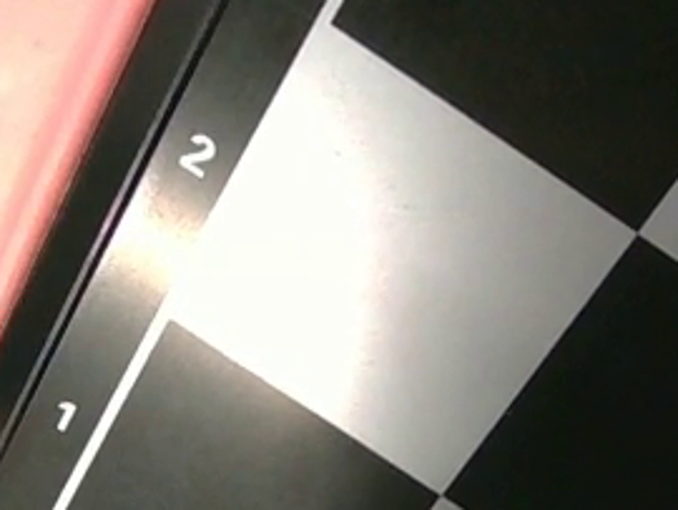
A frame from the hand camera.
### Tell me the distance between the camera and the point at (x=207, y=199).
roughly 93 millimetres

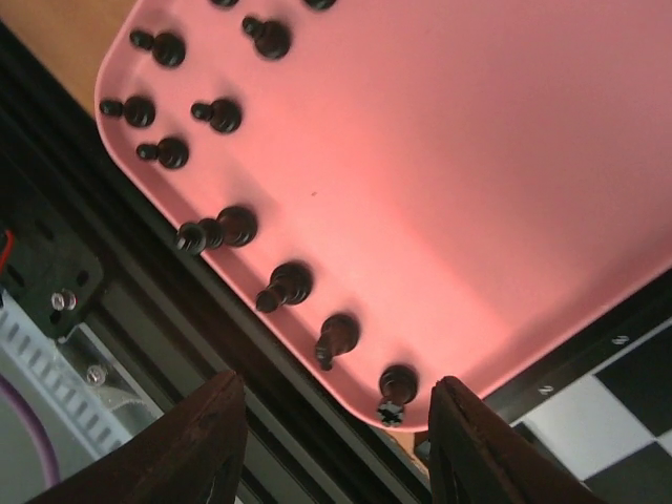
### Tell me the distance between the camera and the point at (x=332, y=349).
roughly 166 millimetres

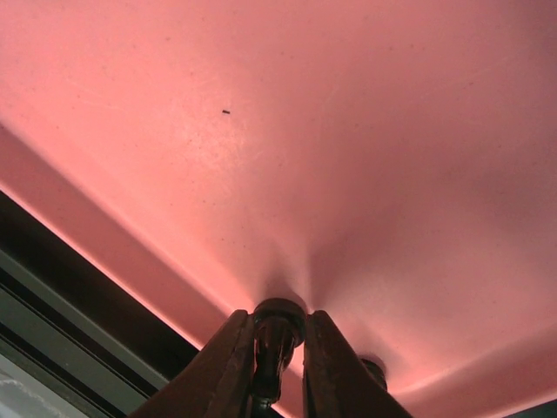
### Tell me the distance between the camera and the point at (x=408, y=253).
roughly 90 millimetres

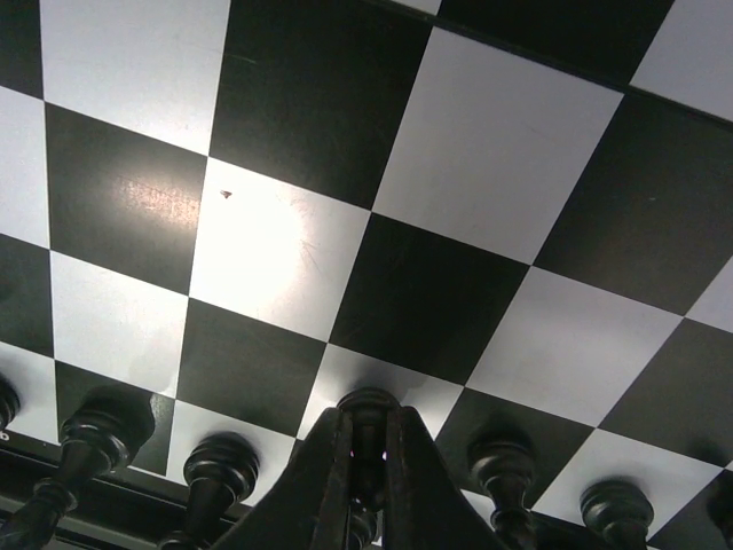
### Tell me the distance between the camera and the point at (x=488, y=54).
roughly 69 millimetres

